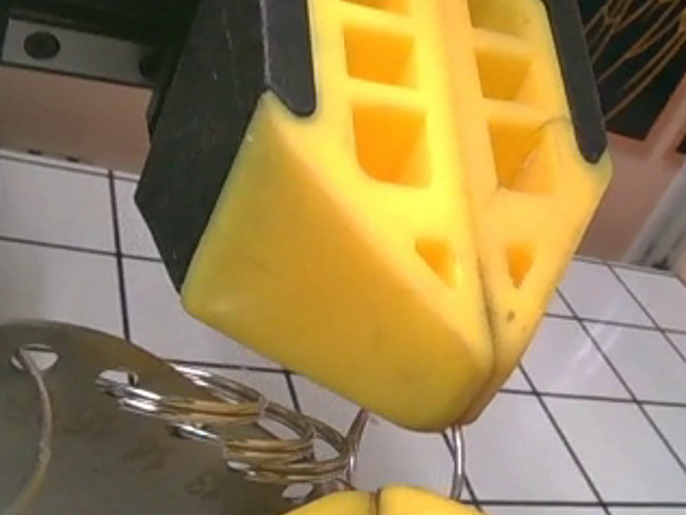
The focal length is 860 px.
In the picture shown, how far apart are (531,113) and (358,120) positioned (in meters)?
0.027

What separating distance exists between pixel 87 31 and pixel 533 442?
50.2 cm

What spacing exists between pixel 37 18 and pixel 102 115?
58.8 centimetres

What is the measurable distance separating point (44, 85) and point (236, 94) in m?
0.636

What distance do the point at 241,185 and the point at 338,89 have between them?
1.5cm

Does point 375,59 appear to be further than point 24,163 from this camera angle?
No

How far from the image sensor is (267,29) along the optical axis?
9.3 cm

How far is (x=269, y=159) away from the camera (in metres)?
0.091

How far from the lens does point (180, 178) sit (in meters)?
0.113

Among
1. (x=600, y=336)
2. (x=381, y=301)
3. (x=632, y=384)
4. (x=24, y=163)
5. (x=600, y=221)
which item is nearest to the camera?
(x=381, y=301)

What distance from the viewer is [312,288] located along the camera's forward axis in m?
0.097

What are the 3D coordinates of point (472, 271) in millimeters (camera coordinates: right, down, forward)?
(15, 2, 96)

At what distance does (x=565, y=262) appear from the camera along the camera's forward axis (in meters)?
0.106

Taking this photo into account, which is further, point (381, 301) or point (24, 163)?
point (24, 163)

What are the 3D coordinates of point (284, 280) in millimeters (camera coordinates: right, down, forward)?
(-7, 3, 98)

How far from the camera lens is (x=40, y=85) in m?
0.680

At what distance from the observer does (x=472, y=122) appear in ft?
0.345

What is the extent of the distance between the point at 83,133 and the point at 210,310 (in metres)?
0.644

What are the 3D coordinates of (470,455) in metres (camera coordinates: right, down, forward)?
(0.082, 0.126, 0.550)

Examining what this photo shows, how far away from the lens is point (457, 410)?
0.097 m

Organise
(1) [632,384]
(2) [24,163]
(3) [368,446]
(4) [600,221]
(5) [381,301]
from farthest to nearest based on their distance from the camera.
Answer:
1. (4) [600,221]
2. (1) [632,384]
3. (2) [24,163]
4. (3) [368,446]
5. (5) [381,301]

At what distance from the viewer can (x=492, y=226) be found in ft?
0.329

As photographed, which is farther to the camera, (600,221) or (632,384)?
(600,221)
